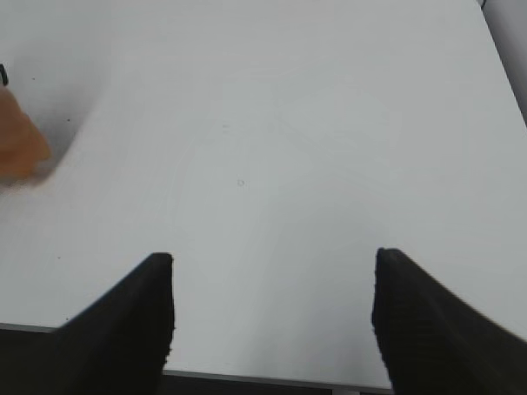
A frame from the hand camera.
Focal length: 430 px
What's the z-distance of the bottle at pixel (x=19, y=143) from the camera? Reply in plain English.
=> The depth is 37.3 centimetres.
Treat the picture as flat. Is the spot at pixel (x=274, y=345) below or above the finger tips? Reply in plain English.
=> The spot at pixel (x=274, y=345) appears below the finger tips in the picture.
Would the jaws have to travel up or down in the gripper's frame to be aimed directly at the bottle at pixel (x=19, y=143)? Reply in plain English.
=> You'd move down.
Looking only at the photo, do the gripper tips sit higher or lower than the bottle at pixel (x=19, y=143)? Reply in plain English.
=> In the photo, the gripper tips appear lower than the bottle at pixel (x=19, y=143).
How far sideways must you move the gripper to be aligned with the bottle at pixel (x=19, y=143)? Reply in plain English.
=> Estimate: 21.8 centimetres left.
